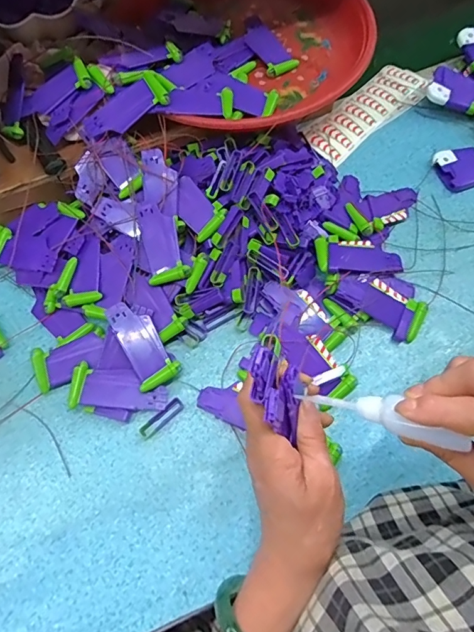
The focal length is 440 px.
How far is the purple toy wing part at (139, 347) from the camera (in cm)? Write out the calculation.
Endpoints: (123, 302), (163, 384)
True span ~ 8.9 cm
Span in the image = sqrt((163 - 123)**2 + (384 - 302)**2) = 91 px
Depth = focal length * true span / span in the image = 440 * 8.9 / 91 = 43.0 cm
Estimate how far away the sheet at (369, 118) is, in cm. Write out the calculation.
Endpoints: (315, 151), (414, 72)
True span ~ 16.5 cm
Span in the image = sqrt((414 - 315)**2 + (151 - 72)**2) = 127 px
Depth = focal length * true span / span in the image = 440 * 16.5 / 127 = 57.2 cm
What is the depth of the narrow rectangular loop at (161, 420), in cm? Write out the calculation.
Endpoints: (141, 436), (181, 401)
True span ~ 4.9 cm
Span in the image = sqrt((181 - 141)**2 + (436 - 401)**2) = 53 px
Depth = focal length * true span / span in the image = 440 * 4.9 / 53 = 40.7 cm
